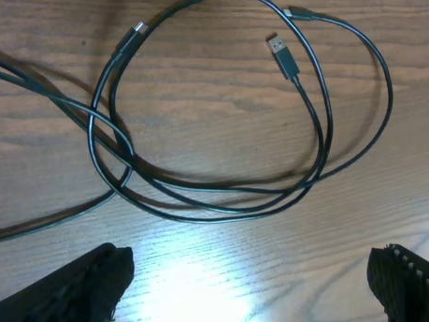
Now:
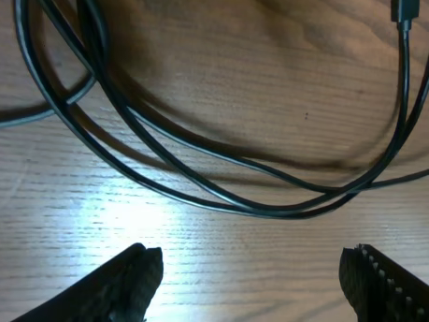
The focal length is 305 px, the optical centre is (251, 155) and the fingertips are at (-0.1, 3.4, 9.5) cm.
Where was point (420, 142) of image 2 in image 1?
[344, 140]
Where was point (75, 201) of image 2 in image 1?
[137, 243]
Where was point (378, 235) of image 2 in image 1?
[347, 213]
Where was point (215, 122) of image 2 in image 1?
[203, 172]
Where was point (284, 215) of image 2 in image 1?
[266, 213]
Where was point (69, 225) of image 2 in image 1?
[137, 258]
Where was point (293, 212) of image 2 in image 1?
[271, 209]
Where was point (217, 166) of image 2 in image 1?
[212, 197]
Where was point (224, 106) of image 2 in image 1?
[205, 161]
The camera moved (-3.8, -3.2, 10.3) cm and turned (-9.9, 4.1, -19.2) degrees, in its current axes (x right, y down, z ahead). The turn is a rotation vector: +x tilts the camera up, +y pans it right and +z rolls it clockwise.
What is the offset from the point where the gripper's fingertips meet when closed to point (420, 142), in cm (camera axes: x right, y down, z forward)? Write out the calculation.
Match in image 1: (344, 140)
Lens distortion: small
Without the rotation = (344, 140) rotated by (9.9, -4.1, 19.2) degrees = (331, 116)
Parallax in x = 331 - 420 = -89 px
Pixels from centre = 331 - 251 = 80 px
Depth = (focal length × move right - pixels from centre × move ahead) / parallax = (305 × (-3.8) - 80 × 10.3) / (-89) = (-1159 - 824) / (-89) = -1983 / (-89) = 22.3 cm
Right of the camera = (x - centre x) × depth / focal length = (420 - 251) × 22.3 / 305 = 12.4 cm
Down from the camera = (y - centre y) × depth / focal length = (142 - 155) × 22.3 / 305 = -1.0 cm
From the fingertips = (right, down, depth) - fingertips = (12.4, -1.0, 22.3) - (-0.1, 3.4, 9.5) = (12.5, -4.4, 12.8) cm
If I closed now, would that point be between the fingertips? no
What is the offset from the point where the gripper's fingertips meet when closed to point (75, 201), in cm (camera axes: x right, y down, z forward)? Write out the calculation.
Match in image 1: (137, 243)
Lens distortion: small
Without the rotation = (137, 243) rotated by (9.9, -4.1, 19.2) degrees = (100, 145)
Parallax in y = 145 - 201 = -56 px
Pixels from centre = 145 - 155 = -10 px
Depth = (focal length × move down - pixels from centre × move ahead) / parallax = (305 × (-3.2) - (-10) × 10.3) / (-56) = (-976 - (-103)) / (-56) = -873 / (-56) = 15.6 cm
Right of the camera = (x - centre x) × depth / focal length = (75 - 251) × 15.6 / 305 = -9.0 cm
Down from the camera = (y - centre y) × depth / focal length = (201 - 155) × 15.6 / 305 = 2.4 cm
From the fingertips = (right, down, depth) - fingertips = (-9.0, 2.4, 15.6) - (-0.1, 3.4, 9.5) = (-8.9, -1.0, 6.1) cm
If I closed now, would that point be between the fingertips? no
